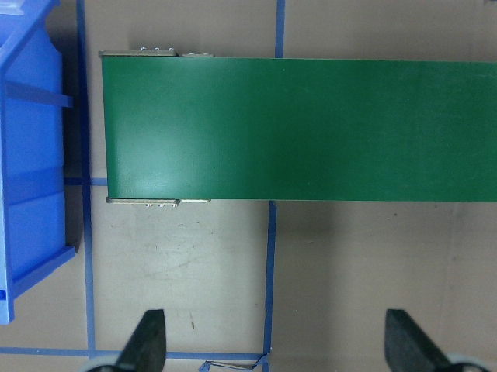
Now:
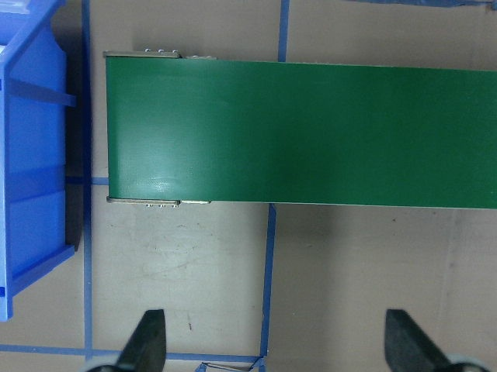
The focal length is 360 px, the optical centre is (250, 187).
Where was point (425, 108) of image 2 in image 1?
[424, 102]
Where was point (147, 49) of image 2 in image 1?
[143, 48]
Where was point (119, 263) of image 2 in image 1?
[121, 263]
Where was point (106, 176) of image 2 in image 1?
[104, 176]
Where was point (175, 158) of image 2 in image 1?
[174, 157]
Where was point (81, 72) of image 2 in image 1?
[77, 72]
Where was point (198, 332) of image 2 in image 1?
[201, 330]
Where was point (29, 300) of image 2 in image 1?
[31, 302]
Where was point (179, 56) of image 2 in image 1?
[176, 54]
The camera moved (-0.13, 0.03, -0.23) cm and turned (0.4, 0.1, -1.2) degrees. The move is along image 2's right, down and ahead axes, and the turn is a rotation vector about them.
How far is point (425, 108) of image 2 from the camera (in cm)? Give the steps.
Match in image 1: (424, 102)
Lens distortion: small
Without the rotation = (424, 102) rotated by (-0.4, -0.1, 1.2) degrees = (425, 108)
Parallax in x = 425 - 425 = 0 px, too small to triangulate
Depth by eye: about 38.6 cm
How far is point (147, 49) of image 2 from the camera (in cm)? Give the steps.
Match in image 1: (143, 48)
Lens distortion: small
Without the rotation = (143, 48) rotated by (-0.4, -0.1, 1.2) degrees = (146, 49)
Parallax in x = 146 - 147 = -1 px, too small to triangulate
Depth by eye: about 43.7 cm
